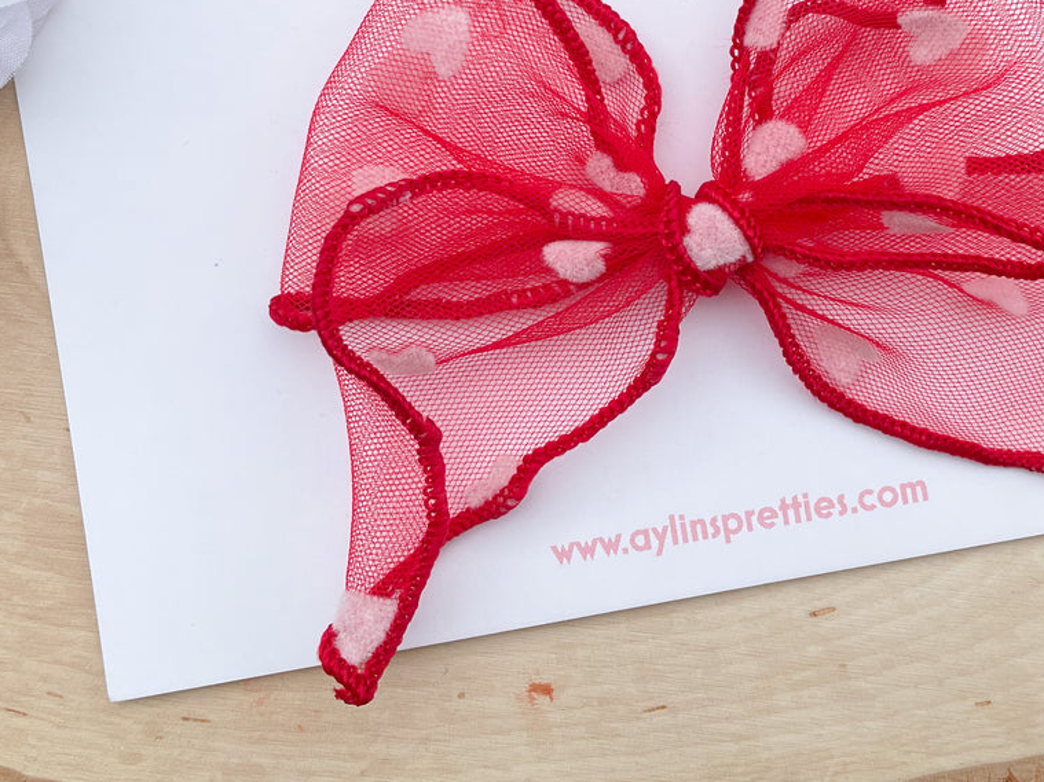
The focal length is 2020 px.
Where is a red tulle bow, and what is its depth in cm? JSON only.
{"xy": [812, 210], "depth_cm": 24.2}
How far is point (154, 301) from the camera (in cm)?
25.0
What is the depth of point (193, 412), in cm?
24.9
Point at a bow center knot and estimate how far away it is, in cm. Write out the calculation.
Location: (707, 237)
Opposite edges: (673, 183), (724, 285)
Span in pixels = √((724 - 673)² + (285 - 183)²) = 114 px
Actual span ≈ 1.3 cm
Depth = focal length · actual span / span in pixels = 2020 · 1.3 / 114 = 23.0 cm
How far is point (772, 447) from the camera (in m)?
0.250
